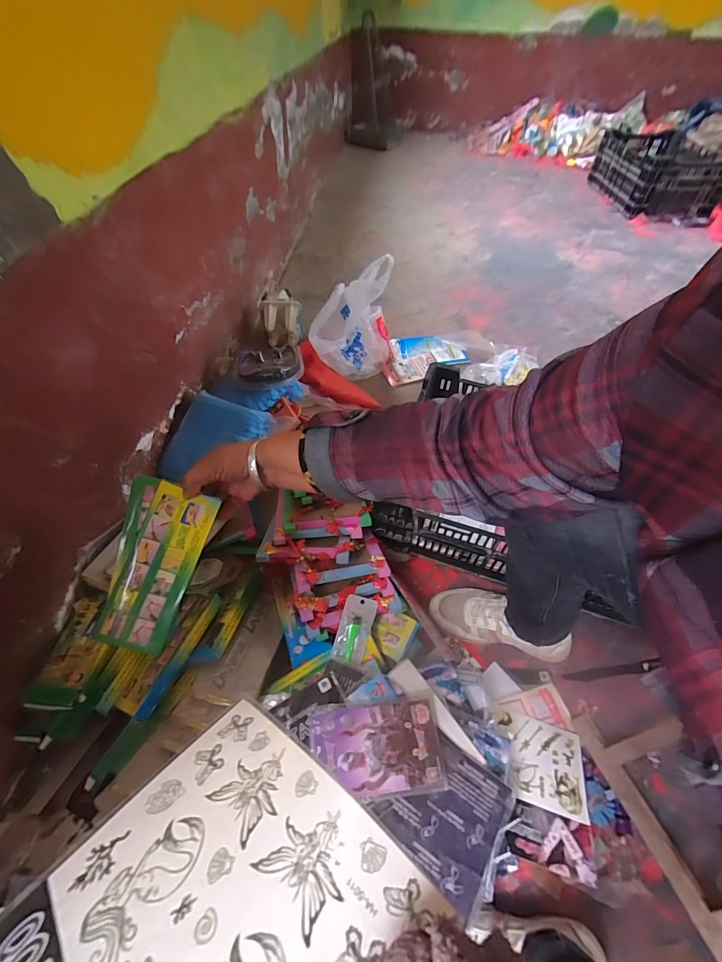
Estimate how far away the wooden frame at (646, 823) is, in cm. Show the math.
Edge pixels: (573, 719), (721, 961)
Real size ~ 37.3 cm
Apparent size = sqrt((721 - 573)**2 + (961 - 719)**2) = 284 px
Focal length ~ 380 px
Depth = focal length * real size / apparent size = 380 * 37.3 / 284 = 49.9 cm
